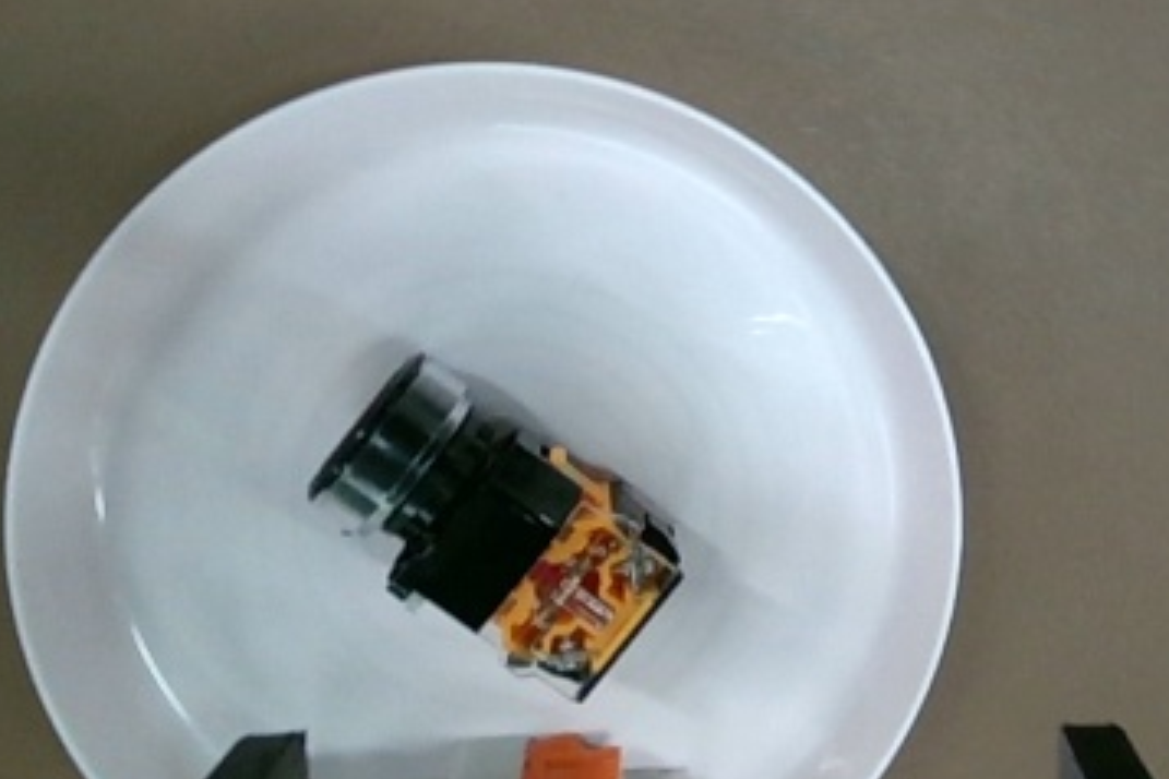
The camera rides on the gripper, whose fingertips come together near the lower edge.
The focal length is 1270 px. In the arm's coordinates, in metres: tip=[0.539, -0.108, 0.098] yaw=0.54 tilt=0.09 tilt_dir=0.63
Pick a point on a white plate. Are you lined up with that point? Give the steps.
White plate: at (545, 227)
Going straight down, the gripper lands at: (669, 558)
Offset right in the image ~ -0.023 m
Offset up in the image ~ 0.063 m
Image right, in the arm's axes = (cos(yaw), sin(yaw)) = (cos(0.54), sin(0.54)) = (0.858, 0.514)
Image up, in the arm's axes = (-sin(yaw), cos(yaw)) = (-0.514, 0.858)
Move = offset right * image right + offset up * image up = -0.023 * (0.858, 0.514) + 0.063 * (-0.514, 0.858) = (-0.052, 0.042) m
New position = tip + move = (0.539, -0.108) + (-0.052, 0.042) = (0.487, -0.066) m
Length of the move = sqrt((-0.052)**2 + 0.042**2) = 0.067 m
Lined up (within 0.02 m)? 0.067 >= 0.02, so no
